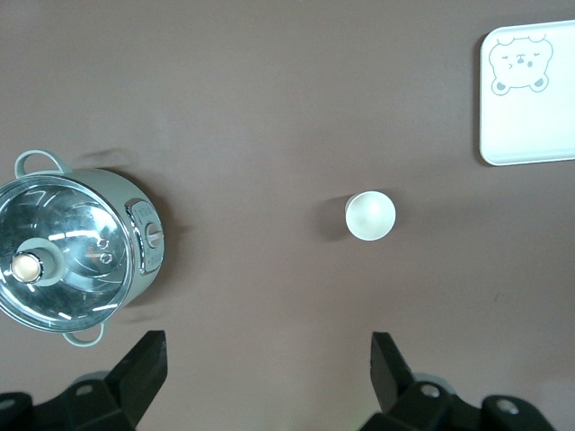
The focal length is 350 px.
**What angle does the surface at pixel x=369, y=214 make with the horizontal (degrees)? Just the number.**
18

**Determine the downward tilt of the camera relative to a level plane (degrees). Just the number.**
80

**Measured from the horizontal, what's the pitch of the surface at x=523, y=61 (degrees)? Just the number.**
1

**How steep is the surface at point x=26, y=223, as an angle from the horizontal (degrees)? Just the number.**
11

